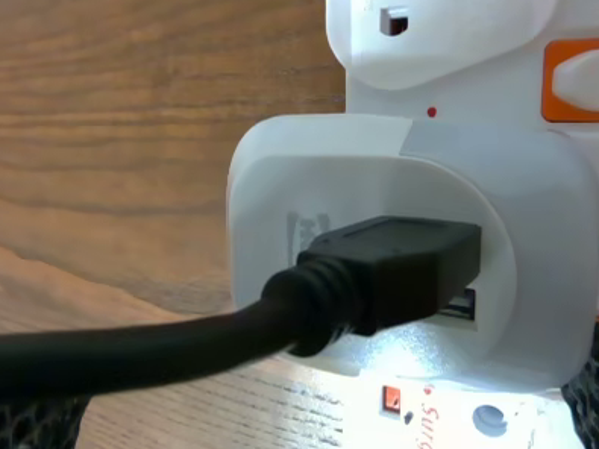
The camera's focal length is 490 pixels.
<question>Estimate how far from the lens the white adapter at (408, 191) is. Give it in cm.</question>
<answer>7.6</answer>
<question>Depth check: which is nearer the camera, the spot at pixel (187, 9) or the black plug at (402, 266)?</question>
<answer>black plug at (402, 266)</answer>
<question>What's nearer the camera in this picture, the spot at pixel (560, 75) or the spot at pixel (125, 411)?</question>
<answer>spot at pixel (560, 75)</answer>
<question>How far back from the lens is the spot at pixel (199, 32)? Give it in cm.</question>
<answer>16.5</answer>
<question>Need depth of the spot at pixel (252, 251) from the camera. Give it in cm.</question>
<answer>9.7</answer>
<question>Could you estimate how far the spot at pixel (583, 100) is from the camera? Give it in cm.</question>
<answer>9.2</answer>
